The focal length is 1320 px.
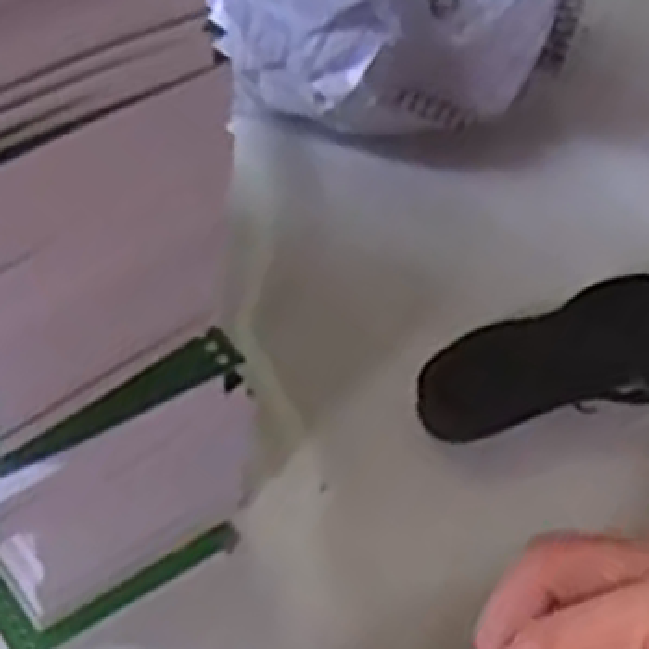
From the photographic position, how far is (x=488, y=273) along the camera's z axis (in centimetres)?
54.7

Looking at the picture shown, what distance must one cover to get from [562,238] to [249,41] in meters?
0.169

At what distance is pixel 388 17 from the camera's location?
1.919ft

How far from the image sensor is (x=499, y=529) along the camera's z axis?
1.514ft

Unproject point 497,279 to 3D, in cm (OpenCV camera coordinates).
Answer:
(7.1, -1.9, 54.3)

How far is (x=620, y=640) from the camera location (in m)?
0.319

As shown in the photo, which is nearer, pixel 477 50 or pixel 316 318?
pixel 316 318

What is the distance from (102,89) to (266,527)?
212mm

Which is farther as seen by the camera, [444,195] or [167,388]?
[444,195]

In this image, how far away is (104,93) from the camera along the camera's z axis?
11.71 inches

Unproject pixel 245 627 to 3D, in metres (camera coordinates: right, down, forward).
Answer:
(-0.026, 0.099, 0.437)

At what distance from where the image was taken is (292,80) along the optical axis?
0.602 meters

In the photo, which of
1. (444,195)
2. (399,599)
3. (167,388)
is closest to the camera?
(167,388)

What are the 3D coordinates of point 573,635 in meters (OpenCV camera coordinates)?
(0.059, 0.074, 0.322)

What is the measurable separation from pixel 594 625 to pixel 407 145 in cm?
32.7

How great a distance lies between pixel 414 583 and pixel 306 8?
273 mm

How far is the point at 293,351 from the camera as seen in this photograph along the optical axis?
52.4 centimetres

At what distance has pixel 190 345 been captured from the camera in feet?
1.232

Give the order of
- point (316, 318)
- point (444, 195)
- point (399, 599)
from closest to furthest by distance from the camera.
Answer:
point (399, 599) → point (316, 318) → point (444, 195)

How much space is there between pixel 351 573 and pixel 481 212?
7.61 inches

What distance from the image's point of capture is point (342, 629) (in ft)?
1.433

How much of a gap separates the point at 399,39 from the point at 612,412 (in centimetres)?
20.0
